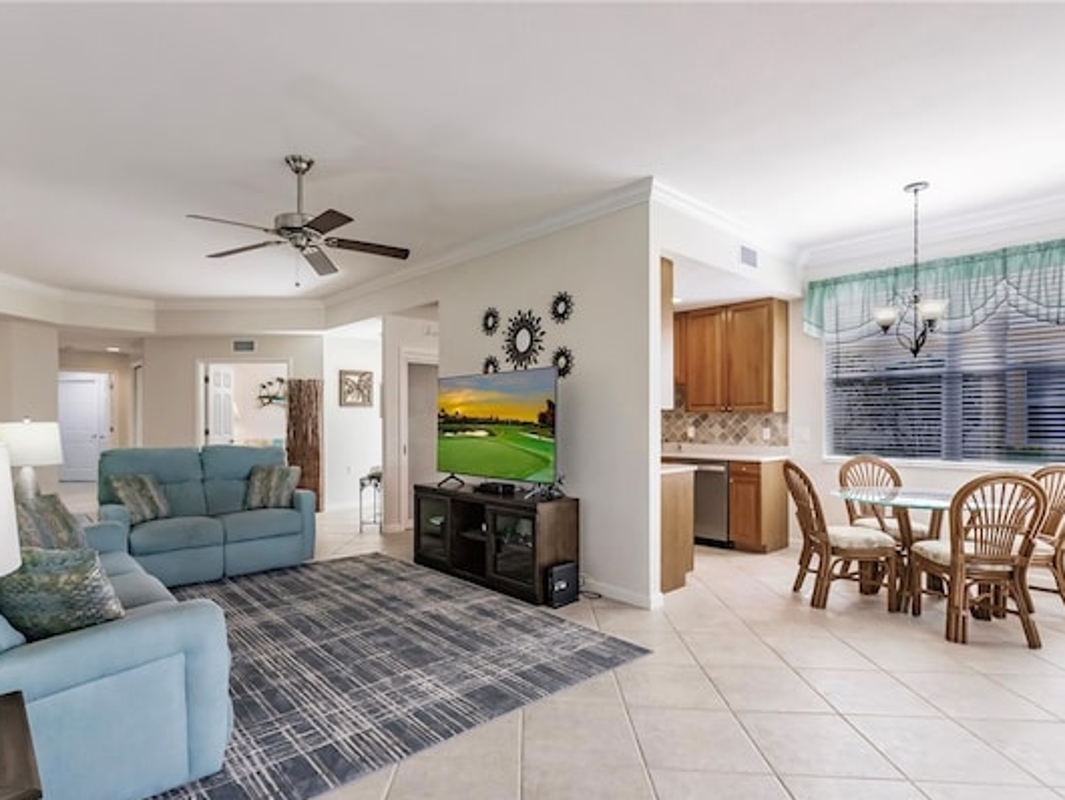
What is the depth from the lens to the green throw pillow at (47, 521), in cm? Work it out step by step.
Edges: (18, 532), (84, 533)
Real size parallel to the image plane: about 34.7 cm
Apparent size = sqrt((84 - 18)^2 + (533 - 532)^2) = 66 px
Focal length: about 600 px
Depth = focal length * real size / apparent size = 600 * 34.7 / 66 = 315.5 cm
